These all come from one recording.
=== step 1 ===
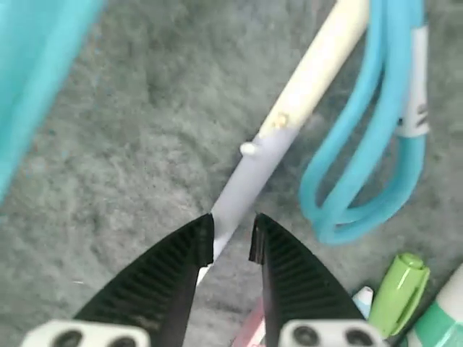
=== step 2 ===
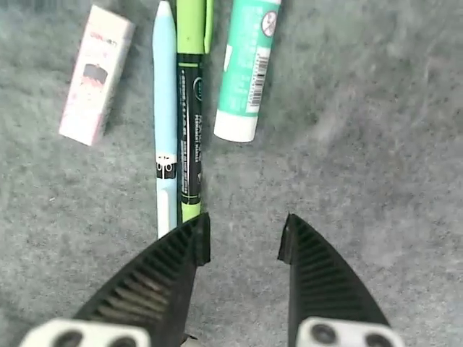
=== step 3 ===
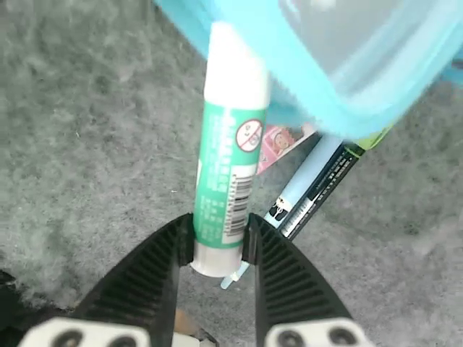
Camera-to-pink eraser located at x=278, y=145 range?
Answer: 17.1 cm.
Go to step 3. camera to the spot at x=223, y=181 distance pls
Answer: 11.0 cm.
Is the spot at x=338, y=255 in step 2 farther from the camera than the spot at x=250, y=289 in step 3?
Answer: No.
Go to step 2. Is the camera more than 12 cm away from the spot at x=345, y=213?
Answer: Yes.
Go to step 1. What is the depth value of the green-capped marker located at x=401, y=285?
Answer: 13.8 cm.
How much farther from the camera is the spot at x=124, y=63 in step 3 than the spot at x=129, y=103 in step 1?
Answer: 4.7 cm.
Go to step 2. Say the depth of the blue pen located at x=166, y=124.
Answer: 15.9 cm.
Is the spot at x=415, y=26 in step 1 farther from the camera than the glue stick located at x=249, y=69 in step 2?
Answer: No.
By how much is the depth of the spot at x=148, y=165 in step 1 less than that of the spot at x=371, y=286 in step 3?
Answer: 9.6 cm.
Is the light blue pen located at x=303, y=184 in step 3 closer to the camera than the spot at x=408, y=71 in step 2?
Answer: No.
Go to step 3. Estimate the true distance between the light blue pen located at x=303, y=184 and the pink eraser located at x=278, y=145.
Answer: 3.3 cm.
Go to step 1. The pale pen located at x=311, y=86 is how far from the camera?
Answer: 11.7 cm.
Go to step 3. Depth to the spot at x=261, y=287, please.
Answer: 9.4 cm.
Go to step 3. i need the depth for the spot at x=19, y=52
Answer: 16.7 cm.
